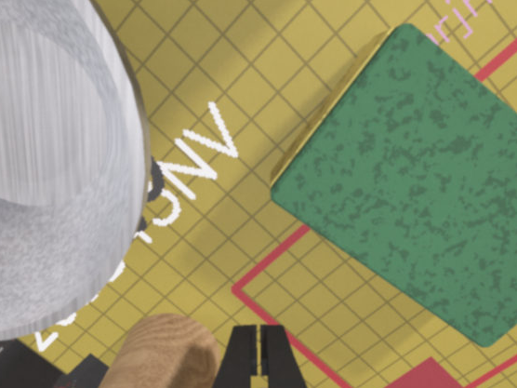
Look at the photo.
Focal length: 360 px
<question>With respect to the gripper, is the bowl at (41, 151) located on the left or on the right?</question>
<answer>left</answer>
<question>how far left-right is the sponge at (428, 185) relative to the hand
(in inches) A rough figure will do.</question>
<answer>right by 2 in</answer>
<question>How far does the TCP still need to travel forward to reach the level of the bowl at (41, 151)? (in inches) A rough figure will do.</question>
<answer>~1 in</answer>
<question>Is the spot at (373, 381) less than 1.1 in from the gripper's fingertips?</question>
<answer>no</answer>
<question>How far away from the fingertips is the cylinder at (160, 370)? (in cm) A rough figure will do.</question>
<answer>~3 cm</answer>
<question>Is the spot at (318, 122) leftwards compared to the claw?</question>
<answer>no</answer>
